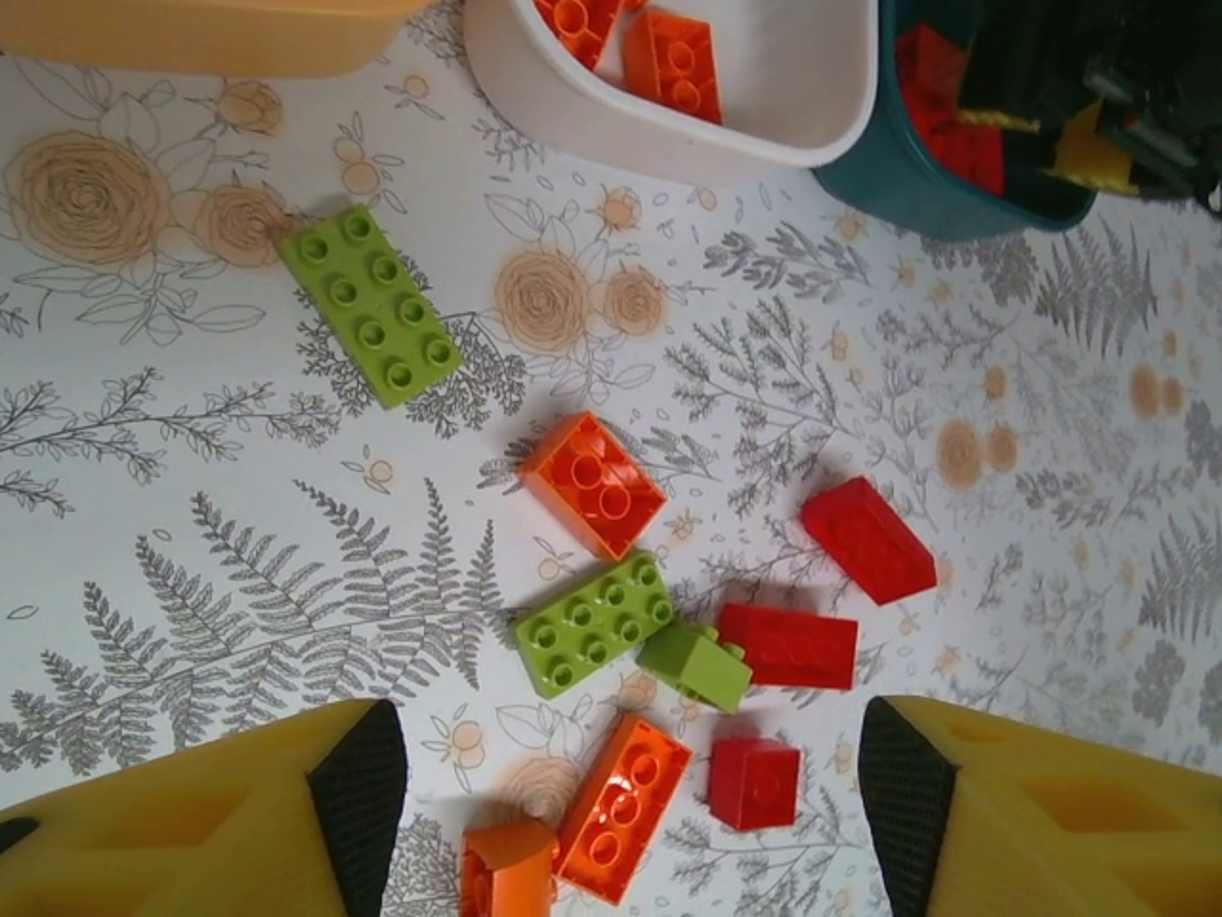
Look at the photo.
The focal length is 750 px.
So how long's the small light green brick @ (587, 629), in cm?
Best guess, 6.4 cm.
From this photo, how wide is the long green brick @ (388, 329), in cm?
Maybe 3.2 cm.
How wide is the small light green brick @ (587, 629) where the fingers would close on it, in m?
I'd say 0.031 m.
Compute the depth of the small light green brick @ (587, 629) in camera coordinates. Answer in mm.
Its depth is about 283 mm.
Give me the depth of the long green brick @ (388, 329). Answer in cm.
Maybe 25.0 cm.
